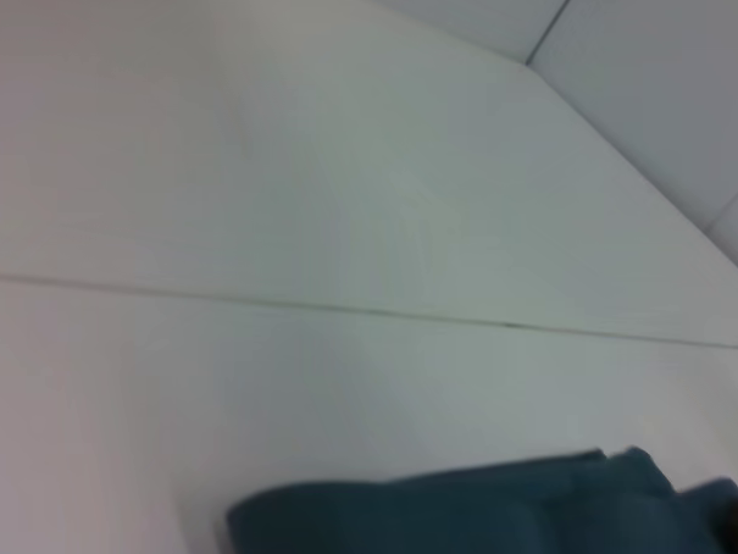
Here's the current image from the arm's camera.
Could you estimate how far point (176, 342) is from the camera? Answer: 0.316m.
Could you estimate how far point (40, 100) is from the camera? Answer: 0.410m.
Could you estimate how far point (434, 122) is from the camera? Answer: 0.713m.
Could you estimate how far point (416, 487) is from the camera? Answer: 0.306m.
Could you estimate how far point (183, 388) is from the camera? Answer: 0.298m.
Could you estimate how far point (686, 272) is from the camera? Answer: 0.737m.
